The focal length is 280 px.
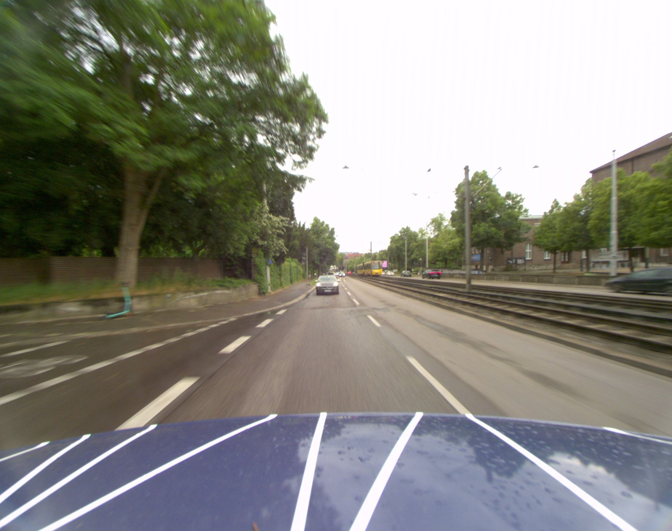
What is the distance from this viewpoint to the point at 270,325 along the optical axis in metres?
9.48

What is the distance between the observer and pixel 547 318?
30.9 ft

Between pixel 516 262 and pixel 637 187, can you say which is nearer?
pixel 637 187

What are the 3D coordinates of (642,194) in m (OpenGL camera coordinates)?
(26.71, 6.16, -26.23)

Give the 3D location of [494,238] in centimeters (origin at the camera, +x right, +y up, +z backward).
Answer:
(2489, 421, -4624)

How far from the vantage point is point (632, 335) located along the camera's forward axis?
22.3ft

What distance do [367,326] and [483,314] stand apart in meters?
4.39

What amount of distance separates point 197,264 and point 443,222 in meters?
61.6

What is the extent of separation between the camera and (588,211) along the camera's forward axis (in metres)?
34.1

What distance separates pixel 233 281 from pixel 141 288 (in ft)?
18.9

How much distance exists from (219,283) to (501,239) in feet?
125

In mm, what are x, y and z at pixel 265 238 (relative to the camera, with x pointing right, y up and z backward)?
(-5102, 1862, -19929)

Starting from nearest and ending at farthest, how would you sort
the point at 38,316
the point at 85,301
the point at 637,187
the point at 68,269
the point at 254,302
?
1. the point at 38,316
2. the point at 85,301
3. the point at 68,269
4. the point at 254,302
5. the point at 637,187

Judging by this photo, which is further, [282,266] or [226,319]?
[282,266]

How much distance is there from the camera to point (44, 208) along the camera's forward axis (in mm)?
12901

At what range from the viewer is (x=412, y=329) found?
849 cm

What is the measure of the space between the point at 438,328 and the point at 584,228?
3552 centimetres

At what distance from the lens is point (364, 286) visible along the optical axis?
3382 centimetres

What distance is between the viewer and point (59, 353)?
6.10 metres

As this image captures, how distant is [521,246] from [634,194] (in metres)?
21.8

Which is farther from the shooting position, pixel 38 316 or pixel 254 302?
pixel 254 302

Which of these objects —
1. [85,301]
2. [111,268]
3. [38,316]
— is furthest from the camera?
[111,268]

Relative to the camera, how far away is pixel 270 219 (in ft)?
63.8
